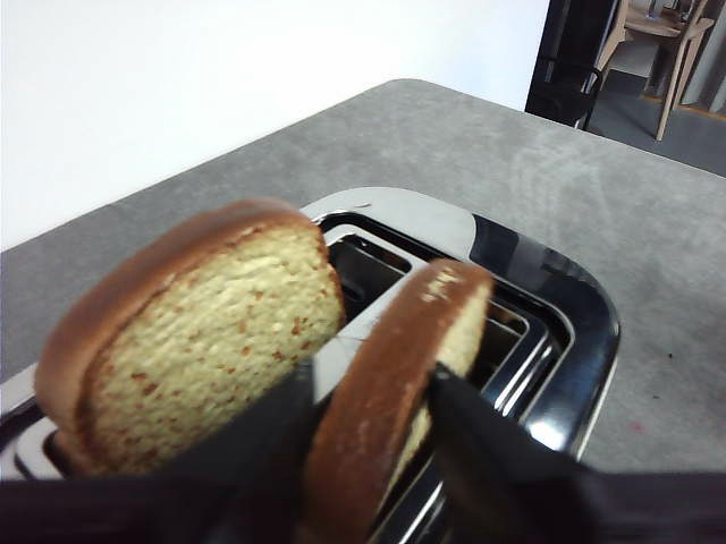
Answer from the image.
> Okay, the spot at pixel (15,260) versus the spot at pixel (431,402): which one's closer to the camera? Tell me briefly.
Looks like the spot at pixel (431,402).
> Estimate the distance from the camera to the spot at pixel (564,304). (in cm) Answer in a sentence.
The spot at pixel (564,304) sits about 20.5 cm away.
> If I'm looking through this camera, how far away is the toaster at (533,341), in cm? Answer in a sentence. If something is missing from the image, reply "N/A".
I'd say 18.9 cm.
